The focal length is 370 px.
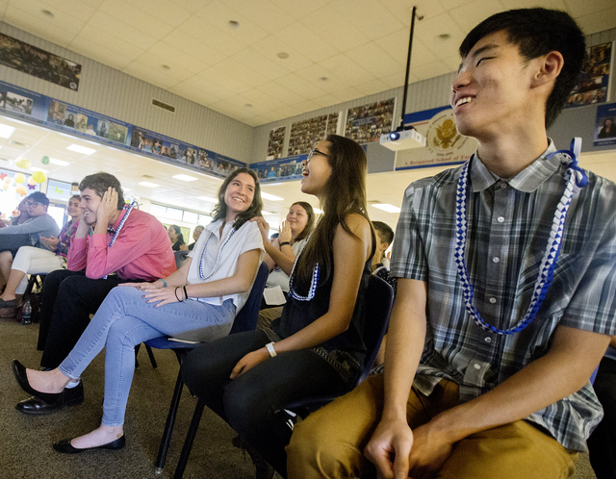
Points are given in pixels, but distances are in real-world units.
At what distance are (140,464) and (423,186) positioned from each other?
4.81 ft

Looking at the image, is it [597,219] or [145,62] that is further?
[145,62]

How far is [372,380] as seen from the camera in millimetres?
938

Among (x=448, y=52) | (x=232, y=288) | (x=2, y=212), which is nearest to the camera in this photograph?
(x=232, y=288)

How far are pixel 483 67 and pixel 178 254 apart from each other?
2.87 metres

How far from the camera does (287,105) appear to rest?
752 cm

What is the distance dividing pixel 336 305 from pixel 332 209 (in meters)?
0.41

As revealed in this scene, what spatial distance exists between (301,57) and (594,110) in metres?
3.93

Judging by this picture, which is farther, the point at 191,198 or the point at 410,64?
the point at 191,198

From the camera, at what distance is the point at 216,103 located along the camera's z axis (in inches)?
313

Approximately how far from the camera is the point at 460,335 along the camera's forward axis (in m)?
0.87

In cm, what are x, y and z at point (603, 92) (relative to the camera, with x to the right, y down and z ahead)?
(346, -172, 438)

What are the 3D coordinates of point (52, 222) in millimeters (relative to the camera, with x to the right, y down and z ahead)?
(-2840, -187, 4141)

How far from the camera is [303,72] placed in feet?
20.3

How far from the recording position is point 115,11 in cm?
515

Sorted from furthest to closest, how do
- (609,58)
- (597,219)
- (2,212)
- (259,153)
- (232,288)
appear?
(2,212) → (259,153) → (609,58) → (232,288) → (597,219)

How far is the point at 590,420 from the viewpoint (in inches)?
28.8

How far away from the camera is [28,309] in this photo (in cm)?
345

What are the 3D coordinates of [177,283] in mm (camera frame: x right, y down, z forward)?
(-738, 248, 2107)

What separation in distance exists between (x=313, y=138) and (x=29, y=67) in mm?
4911

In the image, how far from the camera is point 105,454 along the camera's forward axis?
148cm

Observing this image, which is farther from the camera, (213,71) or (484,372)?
(213,71)

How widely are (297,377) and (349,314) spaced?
284mm
